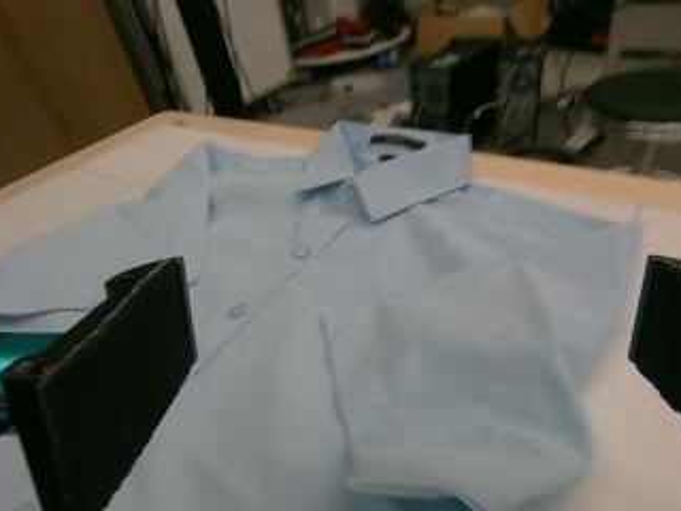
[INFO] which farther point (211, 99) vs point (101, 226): point (211, 99)
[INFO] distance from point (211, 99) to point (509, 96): 103 centimeters
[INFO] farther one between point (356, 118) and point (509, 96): point (356, 118)
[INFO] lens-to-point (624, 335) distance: 24 centimeters
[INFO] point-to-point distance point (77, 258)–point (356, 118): 207 centimeters
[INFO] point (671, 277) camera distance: 8 centimeters
